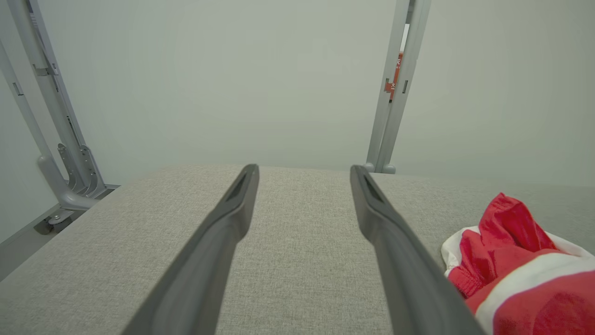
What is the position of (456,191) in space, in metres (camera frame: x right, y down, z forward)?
(0.269, 0.054, 0.377)

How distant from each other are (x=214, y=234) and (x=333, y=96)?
0.622 meters

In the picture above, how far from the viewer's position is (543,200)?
363 millimetres

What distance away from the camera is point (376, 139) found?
0.697 meters

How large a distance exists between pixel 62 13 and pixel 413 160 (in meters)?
1.093

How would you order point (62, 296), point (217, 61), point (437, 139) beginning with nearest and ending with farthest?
point (62, 296) < point (217, 61) < point (437, 139)

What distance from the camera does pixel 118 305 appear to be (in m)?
0.194

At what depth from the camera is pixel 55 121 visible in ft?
2.330

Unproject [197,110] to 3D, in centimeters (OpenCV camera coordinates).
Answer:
(-30.2, -15.2, 68.6)

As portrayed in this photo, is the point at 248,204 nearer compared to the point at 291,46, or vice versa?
the point at 248,204

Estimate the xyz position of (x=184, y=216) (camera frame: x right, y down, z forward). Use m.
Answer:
(-0.150, 0.075, 0.299)

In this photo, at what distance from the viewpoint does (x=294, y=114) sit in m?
0.674

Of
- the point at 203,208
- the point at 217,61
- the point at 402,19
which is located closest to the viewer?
the point at 203,208

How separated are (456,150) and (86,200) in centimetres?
121.6

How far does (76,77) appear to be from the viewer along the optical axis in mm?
656

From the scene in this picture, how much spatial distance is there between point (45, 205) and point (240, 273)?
2.834 ft

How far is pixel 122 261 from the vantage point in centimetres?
23.6

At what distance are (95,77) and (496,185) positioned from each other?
3.423 ft

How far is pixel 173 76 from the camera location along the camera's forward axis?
0.642m

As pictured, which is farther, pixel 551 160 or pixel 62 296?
pixel 551 160

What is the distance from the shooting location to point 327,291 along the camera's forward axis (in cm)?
21.1

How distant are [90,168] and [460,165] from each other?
127.6cm

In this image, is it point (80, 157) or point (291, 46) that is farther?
point (80, 157)
